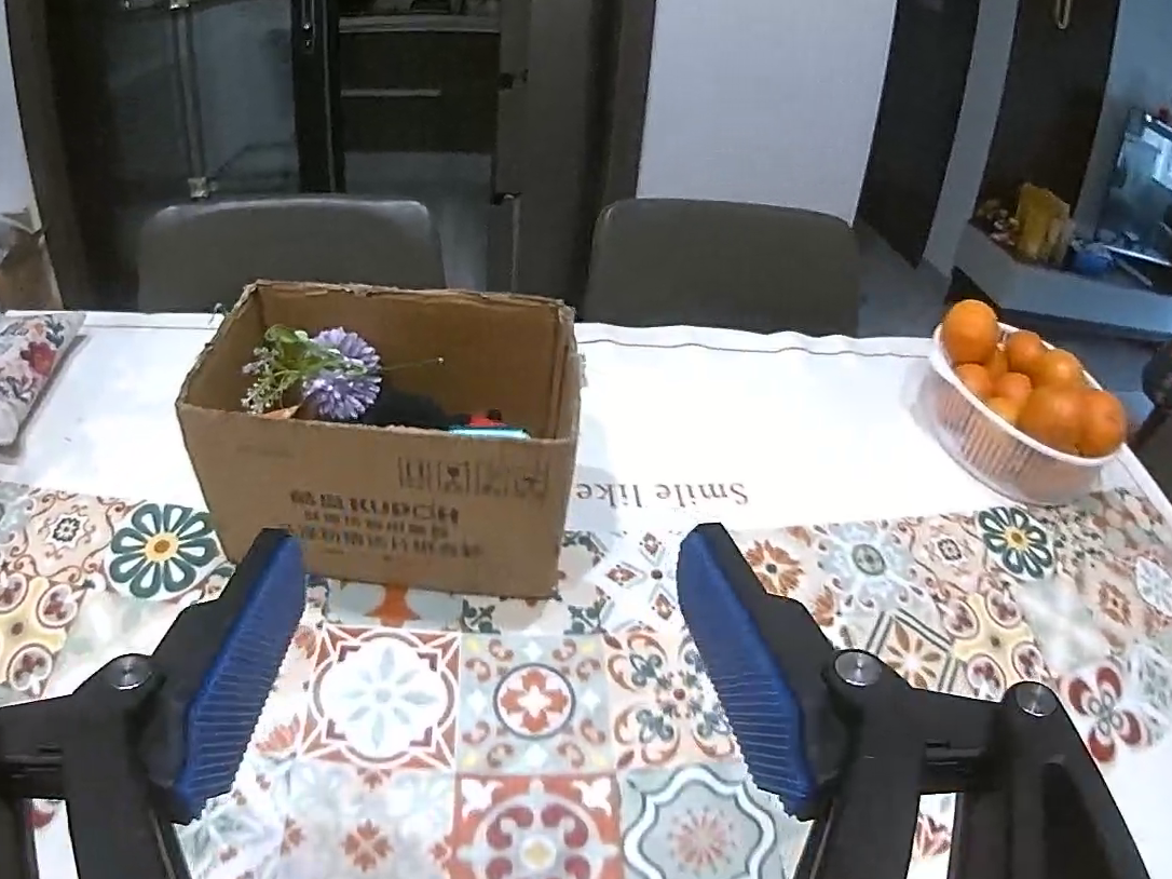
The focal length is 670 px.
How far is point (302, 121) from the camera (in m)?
1.480
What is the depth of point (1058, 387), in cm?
45.9
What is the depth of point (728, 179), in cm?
145.3
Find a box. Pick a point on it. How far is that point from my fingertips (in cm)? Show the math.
Where the fingertips would meet: pixel (493, 545), depth ≈ 12.9 cm
Box: pixel (451, 512), depth ≈ 37.9 cm
Ahead = object depth - fingertip depth = 37.9 - 12.9 = 25.0 cm
Right of the fingertips ≈ -2.2 cm
Down from the fingertips ≈ 5.0 cm
Straight-line distance = sqrt(ahead^2 + right^2 + down^2) = sqrt(25.0^2 + (-2.2)^2 + 5.0^2) = 25.6 cm
